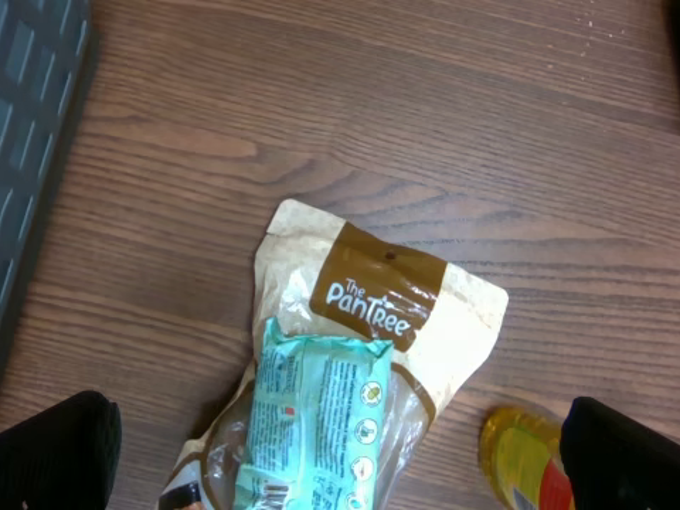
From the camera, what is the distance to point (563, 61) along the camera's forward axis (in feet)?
1.078

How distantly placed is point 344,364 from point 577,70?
0.267 meters

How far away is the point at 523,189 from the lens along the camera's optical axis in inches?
12.60

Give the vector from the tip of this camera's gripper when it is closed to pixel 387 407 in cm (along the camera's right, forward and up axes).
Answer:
(2.9, 16.5, -5.2)

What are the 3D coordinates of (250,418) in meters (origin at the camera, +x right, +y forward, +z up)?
(-0.050, 0.255, -0.091)

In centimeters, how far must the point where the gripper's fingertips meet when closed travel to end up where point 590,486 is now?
5.1

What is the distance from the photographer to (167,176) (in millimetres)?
302

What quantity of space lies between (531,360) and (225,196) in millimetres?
233

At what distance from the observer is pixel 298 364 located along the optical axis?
0.800ft

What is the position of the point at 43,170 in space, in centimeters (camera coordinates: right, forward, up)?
(-16.4, 24.9, 4.6)

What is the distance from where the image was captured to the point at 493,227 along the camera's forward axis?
31.7cm

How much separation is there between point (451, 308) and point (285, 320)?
0.323 ft

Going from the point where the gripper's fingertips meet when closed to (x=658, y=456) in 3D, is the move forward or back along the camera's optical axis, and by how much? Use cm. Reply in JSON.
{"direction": "back", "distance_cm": 2.5}

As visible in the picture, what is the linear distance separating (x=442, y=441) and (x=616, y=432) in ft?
0.801

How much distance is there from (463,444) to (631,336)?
138mm

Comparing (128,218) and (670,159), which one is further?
(670,159)

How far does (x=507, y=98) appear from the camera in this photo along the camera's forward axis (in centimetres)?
32.4

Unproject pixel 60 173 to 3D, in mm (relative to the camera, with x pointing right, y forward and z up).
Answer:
(-182, 295, 53)

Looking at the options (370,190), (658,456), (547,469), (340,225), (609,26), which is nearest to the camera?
(658,456)

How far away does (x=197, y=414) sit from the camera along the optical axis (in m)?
0.293

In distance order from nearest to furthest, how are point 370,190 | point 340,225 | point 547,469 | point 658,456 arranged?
1. point 658,456
2. point 547,469
3. point 340,225
4. point 370,190

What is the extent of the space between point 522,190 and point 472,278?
80 millimetres

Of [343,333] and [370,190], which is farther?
[370,190]

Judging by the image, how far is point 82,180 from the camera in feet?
0.975

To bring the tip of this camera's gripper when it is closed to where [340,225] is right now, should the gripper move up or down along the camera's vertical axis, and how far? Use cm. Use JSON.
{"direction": "up", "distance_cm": 5.2}

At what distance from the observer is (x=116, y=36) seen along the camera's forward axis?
0.306 m

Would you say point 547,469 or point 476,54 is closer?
point 547,469
